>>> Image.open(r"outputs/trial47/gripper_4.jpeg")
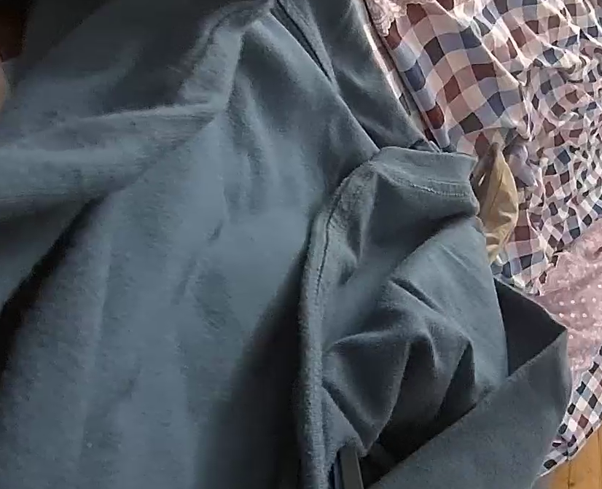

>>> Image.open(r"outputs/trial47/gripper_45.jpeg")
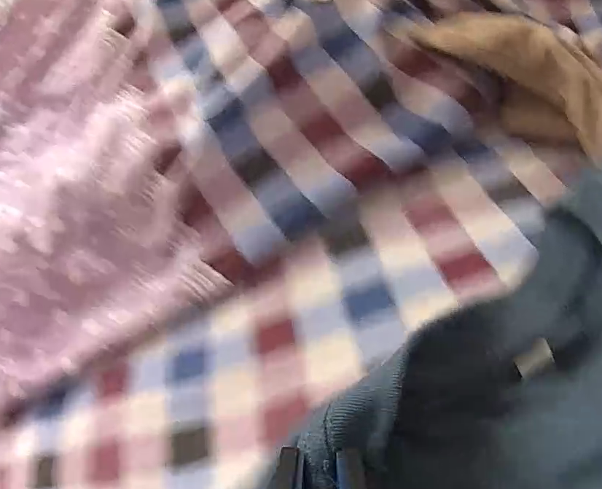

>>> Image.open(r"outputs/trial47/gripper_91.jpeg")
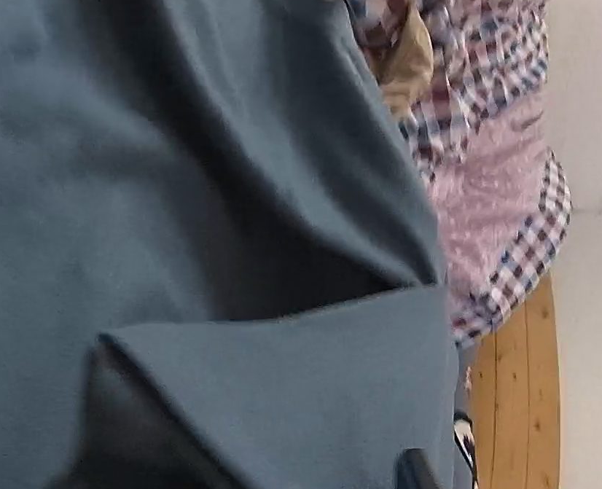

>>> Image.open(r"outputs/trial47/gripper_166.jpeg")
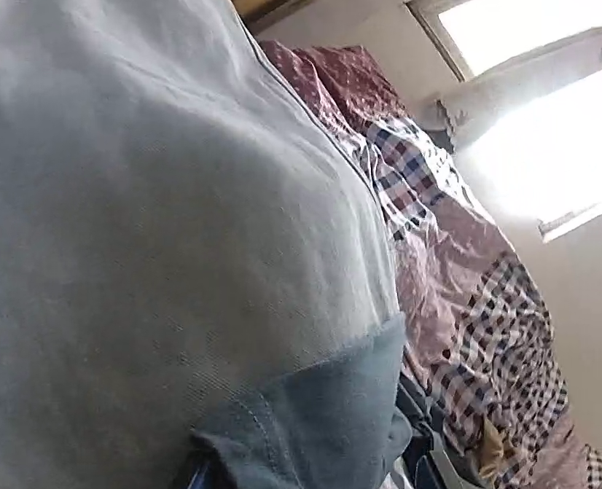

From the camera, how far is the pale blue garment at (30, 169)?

106 millimeters

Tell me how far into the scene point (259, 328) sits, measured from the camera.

131 millimeters

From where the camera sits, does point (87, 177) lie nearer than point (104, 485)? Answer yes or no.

No

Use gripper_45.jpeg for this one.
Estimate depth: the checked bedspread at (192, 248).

268 millimeters

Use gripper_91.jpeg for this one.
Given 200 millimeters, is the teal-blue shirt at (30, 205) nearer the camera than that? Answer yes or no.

Yes

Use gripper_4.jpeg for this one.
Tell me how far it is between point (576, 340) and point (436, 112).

562 millimeters

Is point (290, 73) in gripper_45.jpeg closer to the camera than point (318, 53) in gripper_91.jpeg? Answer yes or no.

No

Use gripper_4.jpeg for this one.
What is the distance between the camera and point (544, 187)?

681 millimeters

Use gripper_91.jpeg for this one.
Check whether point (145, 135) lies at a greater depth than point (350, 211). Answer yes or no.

No

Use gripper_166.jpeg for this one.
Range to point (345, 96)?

1035 millimeters

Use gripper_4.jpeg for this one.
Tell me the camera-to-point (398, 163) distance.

218 millimeters

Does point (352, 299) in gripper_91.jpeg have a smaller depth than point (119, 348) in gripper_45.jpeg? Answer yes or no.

Yes

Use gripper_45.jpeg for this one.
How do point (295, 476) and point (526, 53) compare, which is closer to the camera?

Point (295, 476)

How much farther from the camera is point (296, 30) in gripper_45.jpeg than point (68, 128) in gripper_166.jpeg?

172 millimeters

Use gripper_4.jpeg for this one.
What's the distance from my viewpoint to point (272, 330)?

138 millimeters

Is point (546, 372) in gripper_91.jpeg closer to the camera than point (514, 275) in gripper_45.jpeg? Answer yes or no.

No

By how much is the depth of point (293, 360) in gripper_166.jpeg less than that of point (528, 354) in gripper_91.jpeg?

1008 millimeters

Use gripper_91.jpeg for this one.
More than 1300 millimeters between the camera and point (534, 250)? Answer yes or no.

No

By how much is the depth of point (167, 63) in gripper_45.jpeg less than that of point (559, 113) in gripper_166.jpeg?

1048 millimeters

